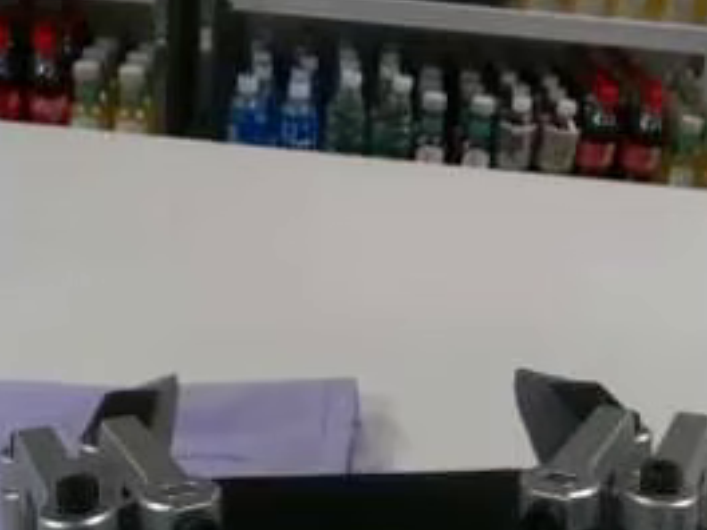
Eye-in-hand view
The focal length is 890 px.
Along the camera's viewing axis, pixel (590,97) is 144 centimetres out.
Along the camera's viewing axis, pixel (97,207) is 51 centimetres out.
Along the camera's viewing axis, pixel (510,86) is 151 centimetres out.
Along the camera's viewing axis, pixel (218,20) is 132 centimetres out.
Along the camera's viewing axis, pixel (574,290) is 49 centimetres out.
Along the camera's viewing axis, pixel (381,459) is 36 centimetres out.
